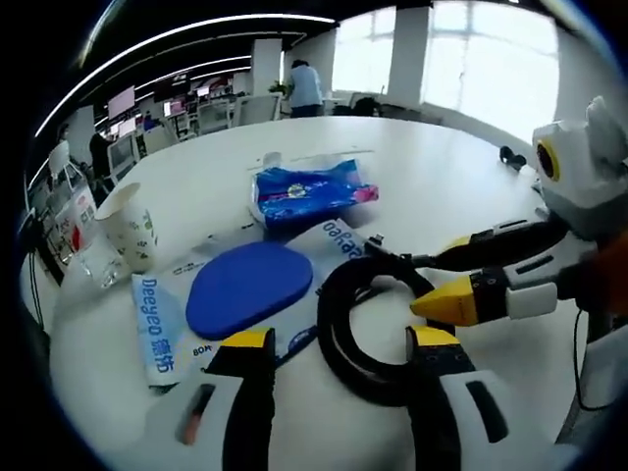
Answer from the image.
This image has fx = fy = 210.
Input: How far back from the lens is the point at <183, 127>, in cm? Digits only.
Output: 235.7
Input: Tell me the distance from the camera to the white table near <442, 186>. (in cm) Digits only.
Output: 33.6
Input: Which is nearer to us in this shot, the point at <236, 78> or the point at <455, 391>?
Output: point at <455, 391>
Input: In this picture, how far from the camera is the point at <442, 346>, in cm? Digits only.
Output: 8.1
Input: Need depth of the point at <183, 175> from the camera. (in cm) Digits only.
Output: 34.6
